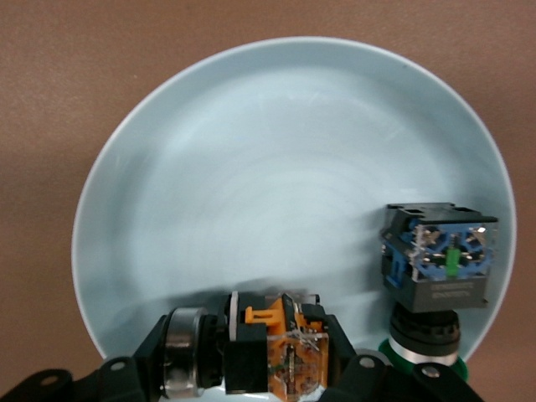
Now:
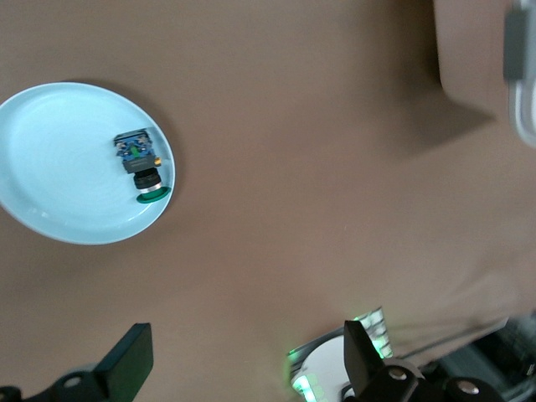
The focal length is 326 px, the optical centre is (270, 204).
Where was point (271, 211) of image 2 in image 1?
out of view
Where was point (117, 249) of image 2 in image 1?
out of view
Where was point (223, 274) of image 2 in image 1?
out of view
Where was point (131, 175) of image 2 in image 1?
[374, 299]
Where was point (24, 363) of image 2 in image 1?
out of view
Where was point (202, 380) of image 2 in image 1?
out of view
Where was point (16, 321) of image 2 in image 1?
out of view
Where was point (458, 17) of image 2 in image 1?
out of view
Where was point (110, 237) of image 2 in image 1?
out of view
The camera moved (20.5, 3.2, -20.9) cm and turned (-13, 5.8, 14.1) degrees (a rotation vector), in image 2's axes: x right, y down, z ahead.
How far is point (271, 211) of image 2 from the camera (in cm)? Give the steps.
Match in image 1: out of view, so can't triangulate
Estimated depth ≈ 45.8 cm
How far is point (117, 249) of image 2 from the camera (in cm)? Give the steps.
Match in image 1: out of view, so can't triangulate
Estimated depth ≈ 42.1 cm
